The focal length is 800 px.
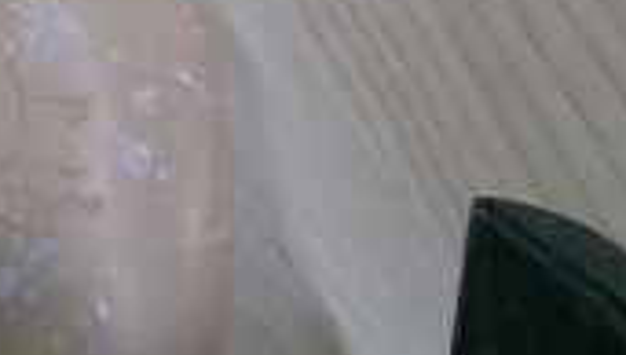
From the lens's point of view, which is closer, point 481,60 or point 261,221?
point 261,221

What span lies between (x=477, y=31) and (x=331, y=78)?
31 millimetres

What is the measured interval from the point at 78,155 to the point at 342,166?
0.06m

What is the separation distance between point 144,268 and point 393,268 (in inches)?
2.02

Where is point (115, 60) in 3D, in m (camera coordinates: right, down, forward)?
(-0.029, -0.018, 0.117)

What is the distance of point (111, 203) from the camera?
11.0 cm

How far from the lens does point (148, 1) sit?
4.86 inches

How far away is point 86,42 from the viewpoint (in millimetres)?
117

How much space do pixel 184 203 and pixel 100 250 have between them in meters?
0.01

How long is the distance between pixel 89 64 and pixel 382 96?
61 mm

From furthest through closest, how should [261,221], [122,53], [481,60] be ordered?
[481,60], [261,221], [122,53]

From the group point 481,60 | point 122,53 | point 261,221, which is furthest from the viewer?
point 481,60

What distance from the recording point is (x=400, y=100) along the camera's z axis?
0.514 feet

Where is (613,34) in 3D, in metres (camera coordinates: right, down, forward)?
(0.056, -0.027, 0.171)

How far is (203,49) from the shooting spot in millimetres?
128

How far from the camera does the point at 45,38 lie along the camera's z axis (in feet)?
0.38

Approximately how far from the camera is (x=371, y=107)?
155 mm

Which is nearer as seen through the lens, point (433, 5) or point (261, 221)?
point (261, 221)

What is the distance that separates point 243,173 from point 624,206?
0.07 meters

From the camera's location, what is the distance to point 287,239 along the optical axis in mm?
143

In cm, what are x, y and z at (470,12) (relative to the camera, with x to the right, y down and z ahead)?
(2.9, -3.2, 16.6)

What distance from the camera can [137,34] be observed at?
12.0 cm

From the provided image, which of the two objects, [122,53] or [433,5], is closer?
[122,53]
